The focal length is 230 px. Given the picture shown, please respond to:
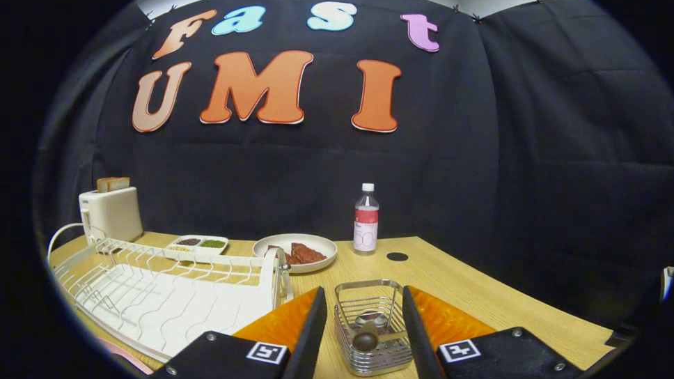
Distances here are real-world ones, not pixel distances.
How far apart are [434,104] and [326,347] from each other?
82.7 cm

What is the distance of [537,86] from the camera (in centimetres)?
52.8

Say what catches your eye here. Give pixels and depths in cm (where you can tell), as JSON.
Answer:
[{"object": "wooden table", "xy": [467, 278], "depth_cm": 36.8}, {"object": "toaster", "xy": [112, 214]}, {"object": "wire basket", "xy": [347, 309]}, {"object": "white dish rack", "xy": [140, 285]}, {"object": "bottle", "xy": [366, 219], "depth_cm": 50.8}, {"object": "spoon", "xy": [366, 338]}]

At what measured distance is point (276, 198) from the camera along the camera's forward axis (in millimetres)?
654

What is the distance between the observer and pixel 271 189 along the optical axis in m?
0.650

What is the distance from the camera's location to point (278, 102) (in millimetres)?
629

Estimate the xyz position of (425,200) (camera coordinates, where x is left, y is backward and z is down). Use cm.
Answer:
(-29.6, -72.8, 4.4)

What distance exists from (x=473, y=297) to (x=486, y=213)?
0.549 metres

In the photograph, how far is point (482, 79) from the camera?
0.677m

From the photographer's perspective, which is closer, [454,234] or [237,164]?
[237,164]

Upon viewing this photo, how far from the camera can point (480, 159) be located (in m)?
0.706

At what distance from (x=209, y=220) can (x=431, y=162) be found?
75.0 cm

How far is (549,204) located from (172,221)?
128.8 cm

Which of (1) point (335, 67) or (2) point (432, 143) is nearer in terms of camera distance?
(1) point (335, 67)

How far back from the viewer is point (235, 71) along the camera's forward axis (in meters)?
0.595

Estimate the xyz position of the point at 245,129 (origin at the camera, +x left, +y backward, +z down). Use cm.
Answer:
(27.7, -62.4, -20.3)

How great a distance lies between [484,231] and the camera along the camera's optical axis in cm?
72.2

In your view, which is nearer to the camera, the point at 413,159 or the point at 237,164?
the point at 237,164
